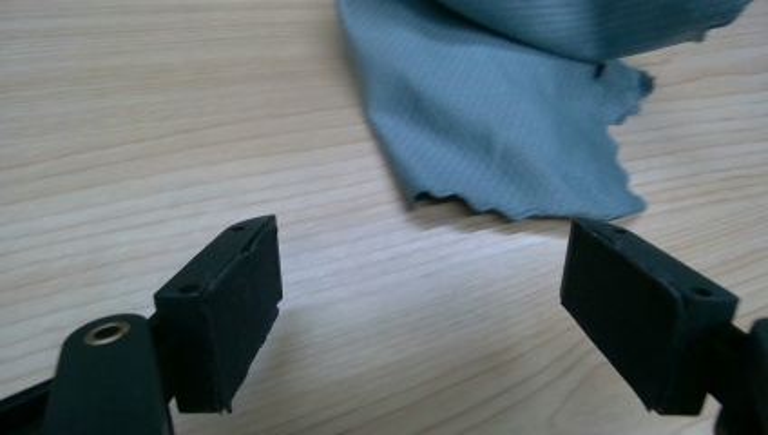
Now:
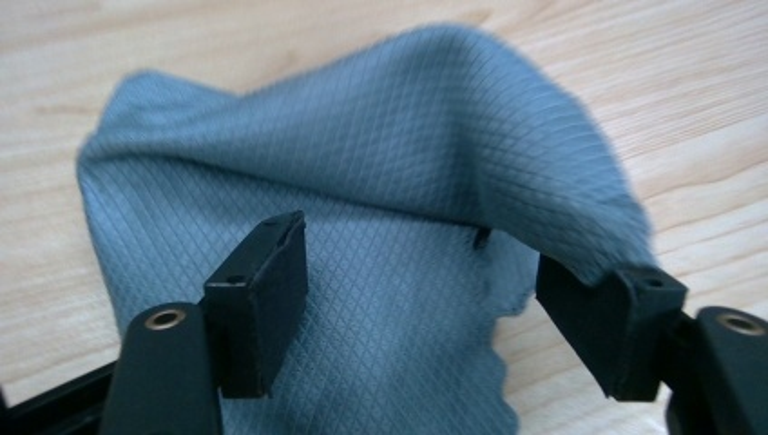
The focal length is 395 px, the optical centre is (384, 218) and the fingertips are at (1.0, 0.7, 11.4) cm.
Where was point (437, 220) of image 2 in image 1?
[566, 57]
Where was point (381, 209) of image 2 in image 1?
[527, 46]
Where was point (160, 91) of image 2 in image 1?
out of view
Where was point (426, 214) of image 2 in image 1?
[559, 51]
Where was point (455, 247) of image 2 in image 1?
[577, 76]
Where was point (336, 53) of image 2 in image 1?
out of view
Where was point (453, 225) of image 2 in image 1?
[578, 62]
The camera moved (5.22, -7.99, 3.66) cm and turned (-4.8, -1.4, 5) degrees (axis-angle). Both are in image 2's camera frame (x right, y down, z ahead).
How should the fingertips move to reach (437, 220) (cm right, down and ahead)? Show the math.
Same point in image 1: (566, 57)
Lens distortion: small
With the camera's turn undone = (566, 57) rotated by (4.8, 1.4, -5) degrees = (569, -2)
Disparity in y = -2 - 220 = -222 px
Pixels from centre = -2 - 218 = -220 px
Depth = (focal length * move down - pixels from centre * move ahead) / disparity = (395 * (-7.99) - (-220) * 3.66) / (-222) = (-3156.05 - (-805.2)) / (-222) = -2350.85 / (-222) = 10.6 cm
Right of the camera = (x - centre x) * depth / focal length = (437 - 384) * 10.6 / 395 = 1.4 cm
Down from the camera = (y - centre y) * depth / focal length = (220 - 218) * 10.6 / 395 = 0.1 cm
Offset = (right, down, depth) - fingertips = (1.4, 0.1, 10.6) - (1.0, 0.7, 11.4) = (0.4, -0.6, -0.8) cm
Between the fingers? yes
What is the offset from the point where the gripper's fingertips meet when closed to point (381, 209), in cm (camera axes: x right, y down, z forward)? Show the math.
Same point in image 1: (527, 46)
Lens distortion: small
With the camera's turn undone = (527, 46) rotated by (4.8, 1.4, -5) degrees = (527, -10)
Disparity in y = -10 - 209 = -219 px
Pixels from centre = -10 - 218 = -228 px
Depth = (focal length * move down - pixels from centre * move ahead) / disparity = (395 * (-7.99) - (-228) * 3.66) / (-219) = (-3156.05 - (-834.48)) / (-219) = -2321.57 / (-219) = 10.6 cm
Right of the camera = (x - centre x) * depth / focal length = (381 - 384) * 10.6 / 395 = -0.1 cm
Down from the camera = (y - centre y) * depth / focal length = (209 - 218) * 10.6 / 395 = -0.2 cm
Offset = (right, down, depth) - fingertips = (-0.1, -0.2, 10.6) - (1.0, 0.7, 11.4) = (-1.1, -0.9, -0.8) cm
Between the fingers? maybe
